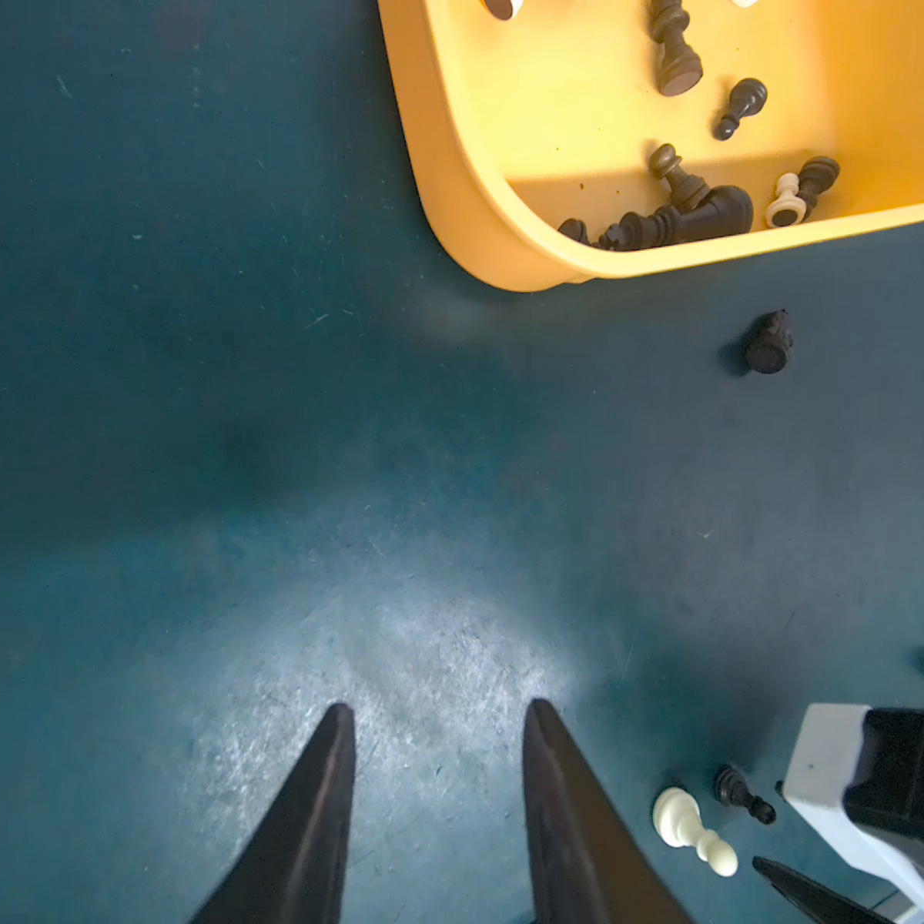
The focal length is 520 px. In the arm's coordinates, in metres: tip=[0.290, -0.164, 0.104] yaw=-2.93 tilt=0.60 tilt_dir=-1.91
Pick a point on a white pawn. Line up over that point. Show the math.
White pawn: at (677, 810)
Spot straight below the gripper: (348, 612)
Error right in the picture ≈ 0.141 m
Error up in the picture ≈ -0.090 m
Picture right, in the arm's axes = (cos(yaw), sin(yaw)) = (cos(-2.93), sin(-2.93)) = (-0.978, -0.210)
Picture up, in the arm's axes = (-sin(yaw), cos(yaw)) = (0.210, -0.978)
Move = error right × picture right + error up × picture up = 0.141 × (-0.978, -0.210) + (-0.090) × (0.210, -0.978) = (-0.157, 0.058) m
Target = tip + move = (0.290, -0.164) + (-0.157, 0.058) = (0.133, -0.106) m
Length of the move = √((-0.157)² + 0.058²) = 0.167 m
Lined up to begin with (within 0.02 m)? 0.167 ≥ 0.02, so no
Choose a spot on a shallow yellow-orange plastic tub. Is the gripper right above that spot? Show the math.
Shallow yellow-orange plastic tub: at (538, 117)
Spot straight below the gripper: (348, 612)
Error right in the picture ≈ 0.074 m
Error up in the picture ≈ 0.178 m
Picture right, in the arm's axes = (cos(yaw), sin(yaw)) = (cos(-2.93), sin(-2.93)) = (-0.978, -0.210)
Picture up, in the arm's axes = (-sin(yaw), cos(yaw)) = (0.210, -0.978)
Move = error right × picture right + error up × picture up = 0.074 × (-0.978, -0.210) + 0.178 × (0.210, -0.978) = (-0.035, -0.190) m
Target = tip + move = (0.290, -0.164) + (-0.035, -0.190) = (0.255, -0.354) m
Length of the move = √((-0.035)² + (-0.190)²) = 0.193 m
Lined up (within 0.02 m)? 0.193 ≥ 0.02, so no
